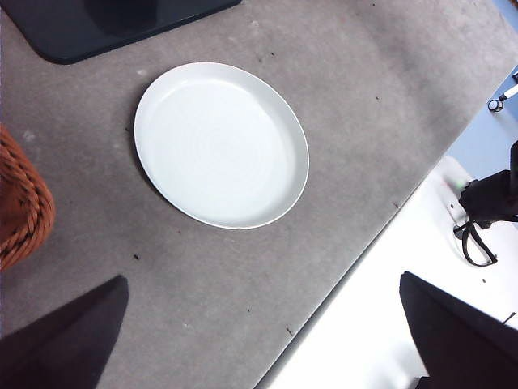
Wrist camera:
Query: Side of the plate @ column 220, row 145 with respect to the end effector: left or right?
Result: Left
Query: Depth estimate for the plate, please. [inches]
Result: 15.3 inches
